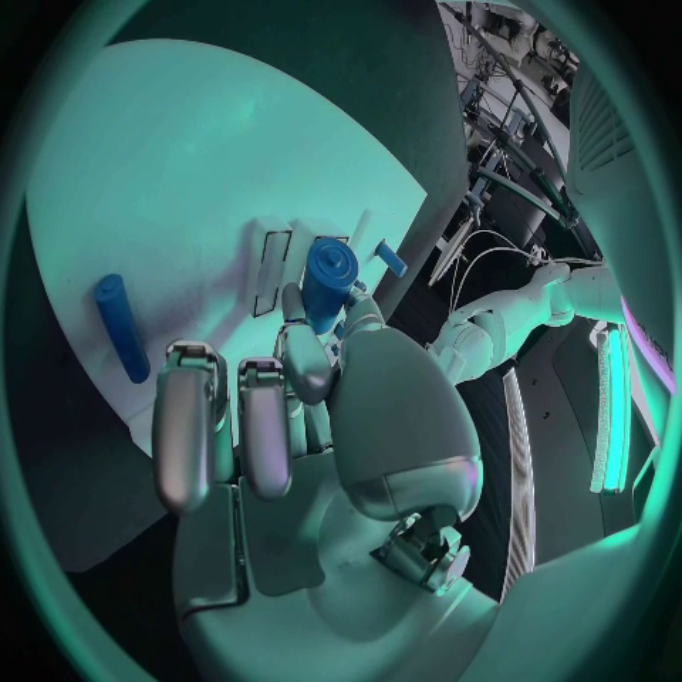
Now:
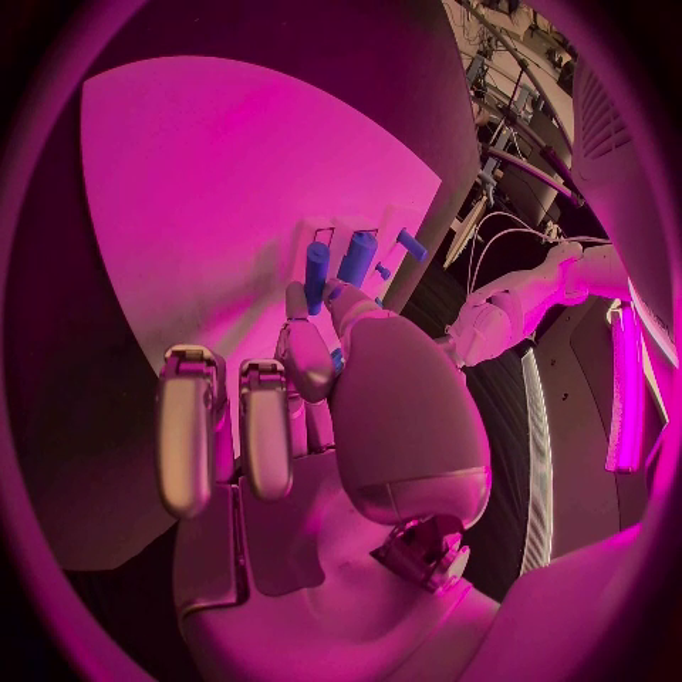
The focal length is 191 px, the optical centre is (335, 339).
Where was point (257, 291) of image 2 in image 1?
[204, 300]
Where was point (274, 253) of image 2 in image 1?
[222, 257]
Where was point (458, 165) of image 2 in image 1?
[445, 180]
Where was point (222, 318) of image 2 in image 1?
[164, 327]
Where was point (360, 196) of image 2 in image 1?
[329, 198]
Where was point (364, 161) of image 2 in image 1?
[334, 158]
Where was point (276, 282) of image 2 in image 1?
[226, 289]
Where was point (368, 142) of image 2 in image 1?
[339, 137]
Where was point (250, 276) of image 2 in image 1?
[194, 282]
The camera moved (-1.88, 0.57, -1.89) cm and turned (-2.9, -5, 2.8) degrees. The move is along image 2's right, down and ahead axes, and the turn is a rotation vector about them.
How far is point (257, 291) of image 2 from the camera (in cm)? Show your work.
Match in image 1: (204, 300)
Lens distortion: too large to triangulate
Depth by eye ≈ 12.6 cm
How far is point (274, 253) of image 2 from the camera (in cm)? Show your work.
Match in image 1: (222, 257)
Lens distortion: too large to triangulate
Depth by eye ≈ 11.7 cm
